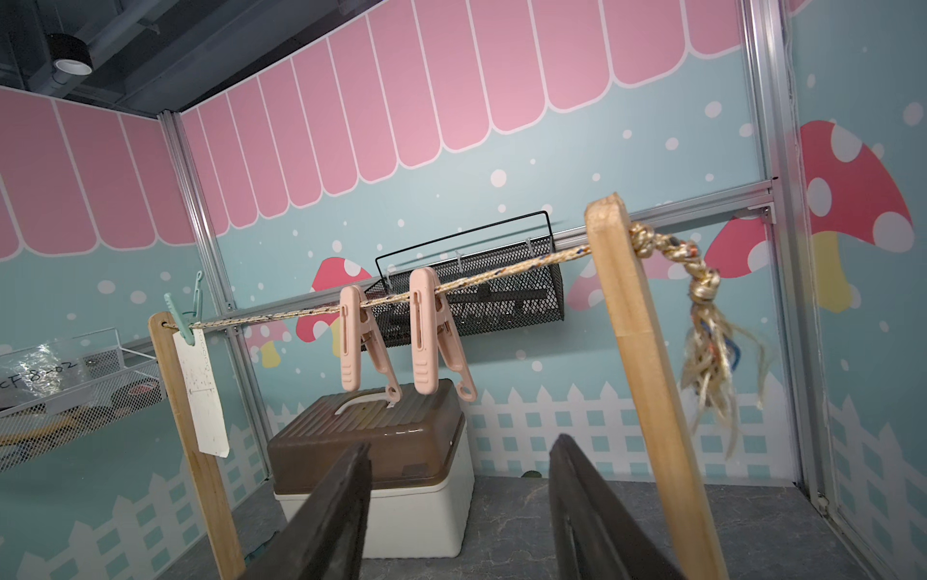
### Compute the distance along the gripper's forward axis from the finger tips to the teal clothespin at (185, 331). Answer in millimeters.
235mm

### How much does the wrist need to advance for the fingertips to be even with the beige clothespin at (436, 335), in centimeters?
7.4cm

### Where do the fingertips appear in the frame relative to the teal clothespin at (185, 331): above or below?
below

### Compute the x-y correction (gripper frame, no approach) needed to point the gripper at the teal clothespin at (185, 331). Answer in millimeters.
left by 305mm, down by 121mm

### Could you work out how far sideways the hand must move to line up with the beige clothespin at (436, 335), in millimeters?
left by 11mm

